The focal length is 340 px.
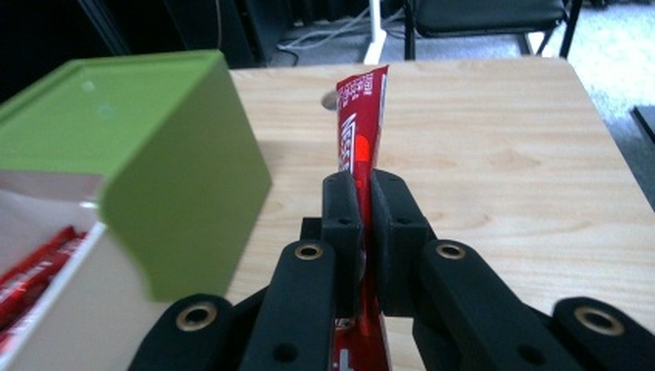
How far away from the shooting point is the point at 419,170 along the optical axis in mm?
298

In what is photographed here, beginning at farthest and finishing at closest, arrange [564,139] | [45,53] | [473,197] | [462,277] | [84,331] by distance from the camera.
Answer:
[45,53]
[564,139]
[473,197]
[84,331]
[462,277]

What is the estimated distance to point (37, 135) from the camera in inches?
7.66

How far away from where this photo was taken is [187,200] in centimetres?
19.8

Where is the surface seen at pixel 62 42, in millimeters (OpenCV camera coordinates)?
(-1015, -548, 1280)

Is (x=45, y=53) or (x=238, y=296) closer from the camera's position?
(x=238, y=296)

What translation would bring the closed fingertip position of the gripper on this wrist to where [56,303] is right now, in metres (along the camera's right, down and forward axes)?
(-0.113, 0.039, 0.016)

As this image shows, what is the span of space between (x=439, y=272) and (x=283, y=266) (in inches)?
1.20

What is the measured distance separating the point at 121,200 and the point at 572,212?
287 millimetres

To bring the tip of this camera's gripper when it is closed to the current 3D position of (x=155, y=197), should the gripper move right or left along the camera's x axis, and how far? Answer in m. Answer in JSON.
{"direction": "left", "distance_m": 0.097}

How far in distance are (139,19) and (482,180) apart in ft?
6.31

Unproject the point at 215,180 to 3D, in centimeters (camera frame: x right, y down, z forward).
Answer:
(-7.5, -0.3, 22.5)

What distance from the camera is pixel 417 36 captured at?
1768 mm

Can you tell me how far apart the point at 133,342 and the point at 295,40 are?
83.75 inches

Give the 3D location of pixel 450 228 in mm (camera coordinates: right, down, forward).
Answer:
(92, 32, 251)

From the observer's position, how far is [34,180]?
7.96 inches

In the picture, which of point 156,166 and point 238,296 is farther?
point 238,296

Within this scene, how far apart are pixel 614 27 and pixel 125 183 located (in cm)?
217.6

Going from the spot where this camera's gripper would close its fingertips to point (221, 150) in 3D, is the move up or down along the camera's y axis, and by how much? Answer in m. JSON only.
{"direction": "up", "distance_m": 0.030}

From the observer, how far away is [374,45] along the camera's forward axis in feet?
5.79

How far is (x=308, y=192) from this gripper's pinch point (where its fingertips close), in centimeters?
19.1

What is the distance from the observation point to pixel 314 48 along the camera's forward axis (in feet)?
6.40

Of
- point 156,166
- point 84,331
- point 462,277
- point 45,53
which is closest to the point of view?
point 462,277

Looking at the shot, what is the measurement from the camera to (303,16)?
2.16 metres

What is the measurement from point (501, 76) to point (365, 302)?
1.242ft

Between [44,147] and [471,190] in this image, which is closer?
[44,147]

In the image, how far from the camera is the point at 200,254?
0.689ft
